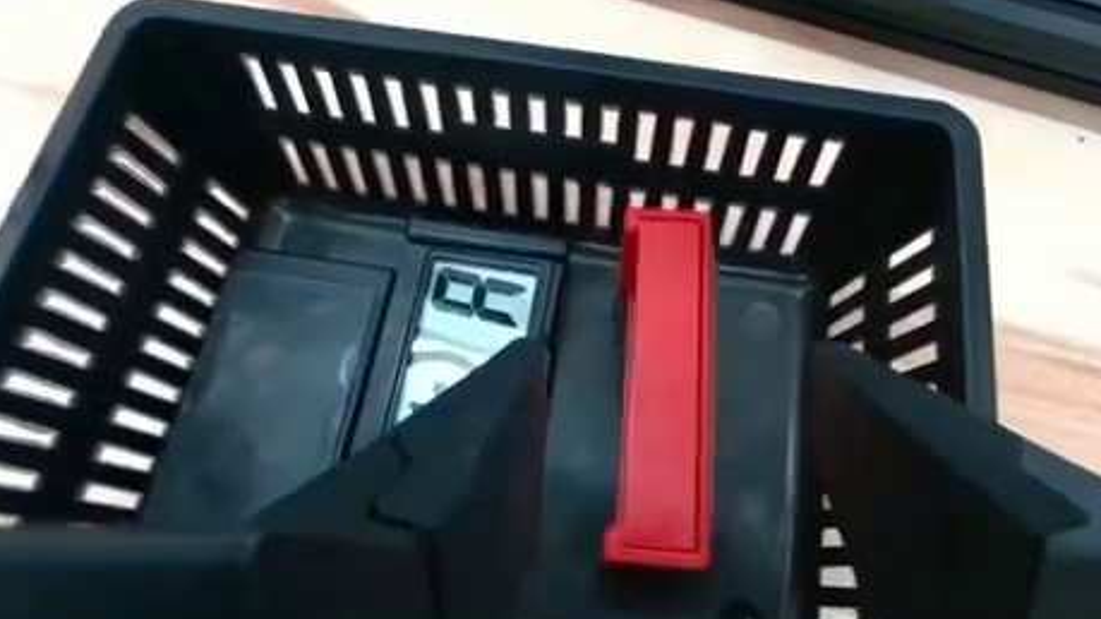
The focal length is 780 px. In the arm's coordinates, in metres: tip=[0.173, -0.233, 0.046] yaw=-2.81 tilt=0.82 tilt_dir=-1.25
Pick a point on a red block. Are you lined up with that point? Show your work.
Red block: at (663, 380)
Spot straight below the gripper: (663, 419)
Offset right in the image ≈ 0.000 m
Offset up in the image ≈ 0.007 m
Image right, in the arm's axes = (cos(yaw), sin(yaw)) = (cos(-2.81), sin(-2.81)) = (-0.946, -0.326)
Image up, in the arm's axes = (-sin(yaw), cos(yaw)) = (0.326, -0.946)
Move = offset right · image right + offset up · image up = 0.000 · (-0.946, -0.326) + 0.007 · (0.326, -0.946) = (0.002, -0.007) m
Goal = tip + move = (0.173, -0.233) + (0.002, -0.007) = (0.175, -0.240) m
Length of the move = √(0.002² + (-0.007)²) = 0.007 m
Lined up (within 0.02 m)? 0.007 < 0.02, so yes
